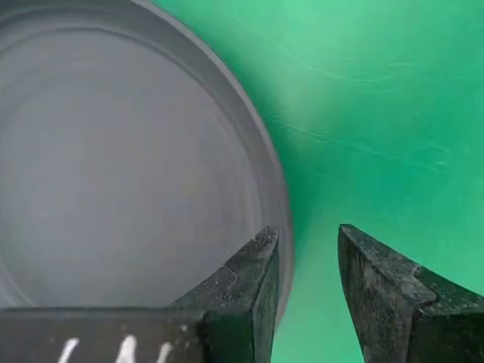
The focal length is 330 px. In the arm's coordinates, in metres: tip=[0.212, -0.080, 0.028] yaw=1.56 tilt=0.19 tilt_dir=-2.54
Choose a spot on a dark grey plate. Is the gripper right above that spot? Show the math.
Dark grey plate: pixel (119, 187)
Going straight down, the gripper lands at: (309, 217)
Gap right in the image ≈ -0.085 m
Gap up in the image ≈ 0.011 m
Image right, in the arm's axes = (cos(yaw), sin(yaw)) = (cos(1.56), sin(1.56)) = (0.011, 1.000)
Image up, in the arm's axes = (-sin(yaw), cos(yaw)) = (-1.000, 0.011)
Move = gap right × image right + gap up × image up = -0.085 × (0.011, 1.000) + 0.011 × (-1.000, 0.011) = (-0.012, -0.085) m
Goal = tip + move = (0.212, -0.080) + (-0.012, -0.085) = (0.200, -0.165) m
Length of the move = √((-0.012)² + (-0.085)²) = 0.086 m
Lined up (within 0.02 m)? 0.086 ≥ 0.02, so no
